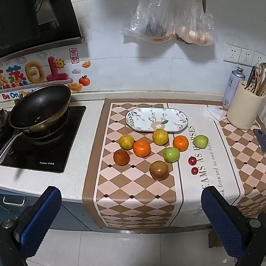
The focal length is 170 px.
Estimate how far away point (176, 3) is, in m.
0.506
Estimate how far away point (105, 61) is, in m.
0.749
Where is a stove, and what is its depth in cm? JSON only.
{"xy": [27, 143], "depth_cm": 69.1}
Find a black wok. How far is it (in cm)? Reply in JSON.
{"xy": [41, 105], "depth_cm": 75.4}
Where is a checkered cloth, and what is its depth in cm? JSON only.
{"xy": [129, 193], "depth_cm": 53.2}
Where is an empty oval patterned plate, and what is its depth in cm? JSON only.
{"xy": [156, 119], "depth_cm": 76.6}
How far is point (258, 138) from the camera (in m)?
0.661
